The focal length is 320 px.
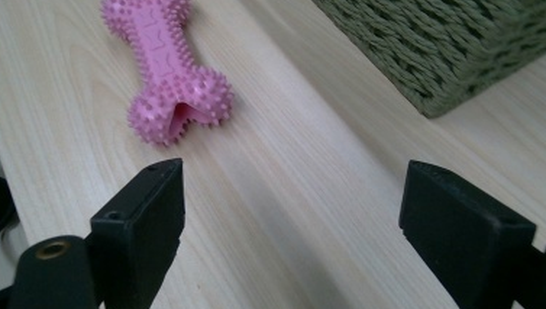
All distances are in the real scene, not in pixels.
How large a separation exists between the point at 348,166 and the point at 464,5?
90 mm

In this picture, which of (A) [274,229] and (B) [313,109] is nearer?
(A) [274,229]

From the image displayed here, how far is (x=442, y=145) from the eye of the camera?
180 millimetres

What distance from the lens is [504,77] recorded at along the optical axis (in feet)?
0.627

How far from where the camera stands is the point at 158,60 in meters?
0.175

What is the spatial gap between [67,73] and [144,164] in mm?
95

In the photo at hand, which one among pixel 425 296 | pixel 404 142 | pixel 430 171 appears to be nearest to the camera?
pixel 430 171

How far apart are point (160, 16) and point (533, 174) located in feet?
0.757

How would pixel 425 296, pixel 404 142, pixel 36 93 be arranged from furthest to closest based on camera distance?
pixel 36 93 > pixel 404 142 > pixel 425 296

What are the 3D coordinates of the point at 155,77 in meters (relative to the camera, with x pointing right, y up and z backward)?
(-0.065, 0.042, -0.171)

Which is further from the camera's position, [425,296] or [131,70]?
[131,70]

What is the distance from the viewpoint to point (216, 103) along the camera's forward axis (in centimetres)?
16.8

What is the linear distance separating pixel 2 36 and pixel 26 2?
0.037m

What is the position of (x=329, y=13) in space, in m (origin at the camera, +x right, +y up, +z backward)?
(0.039, 0.097, -0.217)

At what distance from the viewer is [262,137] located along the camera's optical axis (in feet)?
0.606

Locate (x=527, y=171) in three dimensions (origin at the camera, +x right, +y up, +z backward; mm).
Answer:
(136, -9, -172)

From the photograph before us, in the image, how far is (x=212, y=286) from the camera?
6.04 inches

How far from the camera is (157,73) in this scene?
0.171 m

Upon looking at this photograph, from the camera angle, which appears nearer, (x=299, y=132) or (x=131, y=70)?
(x=299, y=132)

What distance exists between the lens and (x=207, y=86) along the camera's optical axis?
16.6 centimetres

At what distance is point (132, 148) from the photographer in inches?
7.27

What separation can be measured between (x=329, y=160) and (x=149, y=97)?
103mm

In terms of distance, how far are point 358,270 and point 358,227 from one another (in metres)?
0.021
